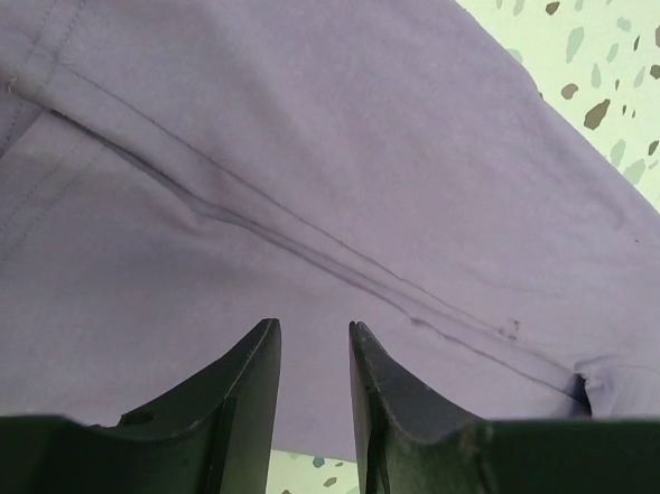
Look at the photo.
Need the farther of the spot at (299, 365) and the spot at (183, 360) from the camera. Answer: The spot at (299, 365)
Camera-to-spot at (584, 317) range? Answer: 323mm
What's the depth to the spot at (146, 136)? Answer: 163mm
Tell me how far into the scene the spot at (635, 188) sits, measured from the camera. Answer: 311mm
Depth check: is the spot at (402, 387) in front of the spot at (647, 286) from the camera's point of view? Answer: Yes
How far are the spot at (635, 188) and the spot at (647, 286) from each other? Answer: 94mm
